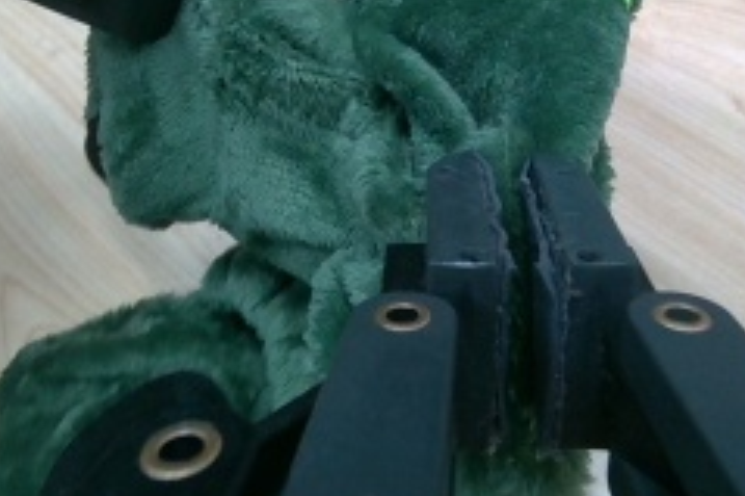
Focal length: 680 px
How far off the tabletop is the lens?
0.19 metres
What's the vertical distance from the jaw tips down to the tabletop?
0.10 metres
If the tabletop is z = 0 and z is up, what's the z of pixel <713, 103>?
0.00 metres
